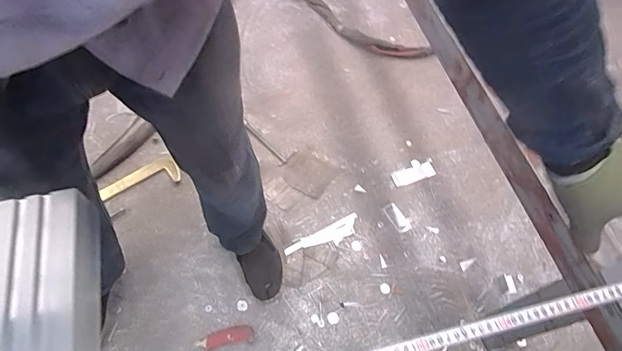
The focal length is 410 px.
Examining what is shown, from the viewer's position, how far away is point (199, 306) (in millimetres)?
1082

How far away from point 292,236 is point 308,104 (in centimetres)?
50.7

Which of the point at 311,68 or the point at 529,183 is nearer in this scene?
the point at 529,183

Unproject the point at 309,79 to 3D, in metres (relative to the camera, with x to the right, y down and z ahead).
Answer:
(-0.003, -0.354, 1.509)

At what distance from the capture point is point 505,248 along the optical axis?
3.979 ft

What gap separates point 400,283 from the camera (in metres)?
1.135

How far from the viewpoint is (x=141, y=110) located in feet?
2.025

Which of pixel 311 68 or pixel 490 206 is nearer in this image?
pixel 490 206

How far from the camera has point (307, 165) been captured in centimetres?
131.9

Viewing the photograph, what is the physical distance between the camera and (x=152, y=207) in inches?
48.38

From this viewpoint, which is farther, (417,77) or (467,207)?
(417,77)

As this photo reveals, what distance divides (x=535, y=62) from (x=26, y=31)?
368 millimetres

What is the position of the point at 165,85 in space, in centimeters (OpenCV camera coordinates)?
(-18.0, -11.1, 50.8)

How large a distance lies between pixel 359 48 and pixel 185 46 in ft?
3.949

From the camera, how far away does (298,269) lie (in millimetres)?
1143

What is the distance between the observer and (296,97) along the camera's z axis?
146.9 centimetres

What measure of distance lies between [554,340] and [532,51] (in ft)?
3.539

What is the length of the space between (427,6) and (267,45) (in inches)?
30.40

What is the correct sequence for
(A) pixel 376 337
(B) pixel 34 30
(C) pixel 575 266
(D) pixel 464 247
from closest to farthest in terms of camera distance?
(B) pixel 34 30 < (C) pixel 575 266 < (A) pixel 376 337 < (D) pixel 464 247

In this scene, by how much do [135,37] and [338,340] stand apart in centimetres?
87.5

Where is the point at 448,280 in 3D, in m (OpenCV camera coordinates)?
(0.392, 0.298, 1.147)

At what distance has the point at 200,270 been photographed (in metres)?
1.135

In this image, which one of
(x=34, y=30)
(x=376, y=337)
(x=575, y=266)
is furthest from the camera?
(x=376, y=337)
